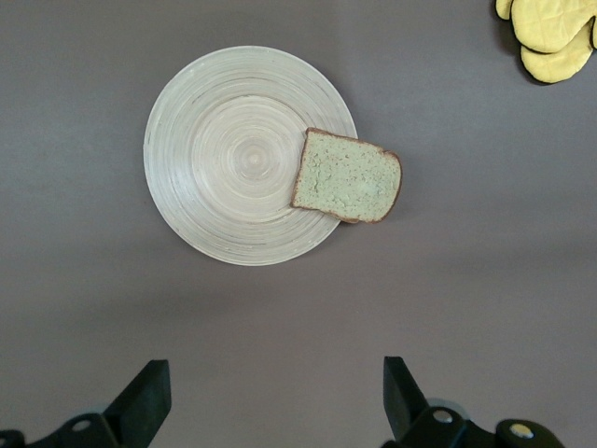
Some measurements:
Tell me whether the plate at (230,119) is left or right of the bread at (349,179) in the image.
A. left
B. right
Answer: A
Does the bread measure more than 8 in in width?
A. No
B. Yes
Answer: A
